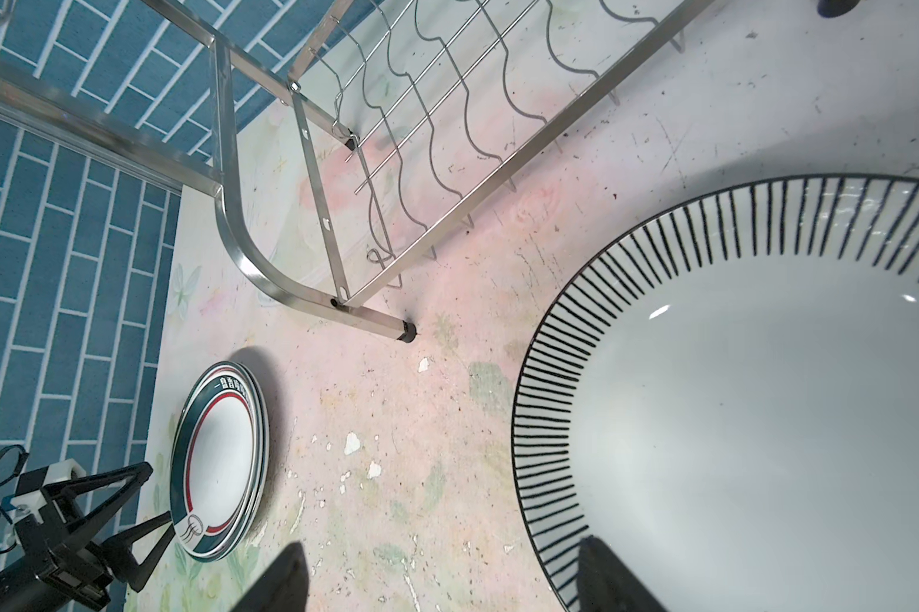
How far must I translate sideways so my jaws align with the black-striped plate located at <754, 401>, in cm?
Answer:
right: 14.5 cm
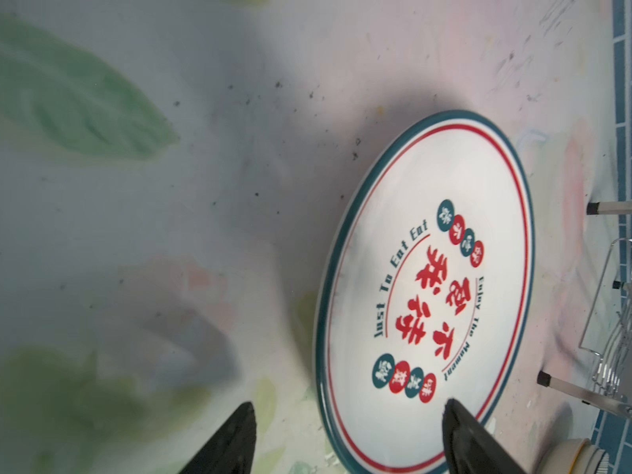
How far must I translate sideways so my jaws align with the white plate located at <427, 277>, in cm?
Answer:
right: 4.8 cm
